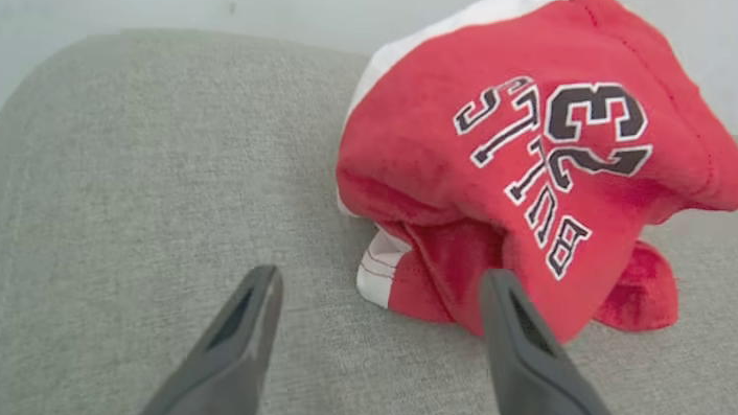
The real-world distance between the spot at (398, 88) and the spot at (636, 399) is approximately 131mm.
The real-world distance between the spot at (366, 306) and the spot at (222, 362) is approximately 90mm.
The real-world distance between the spot at (561, 56) and the spot at (504, 140) is approximately 34mm.
Measured from the camera, the spot at (222, 362) is 82mm away.
The spot at (366, 306) is at a depth of 169mm.
Relative to the camera, the spot at (37, 79) sits at a depth of 254mm.
The difference in camera distance, the spot at (636, 399) minus the spot at (504, 140), is 45mm.
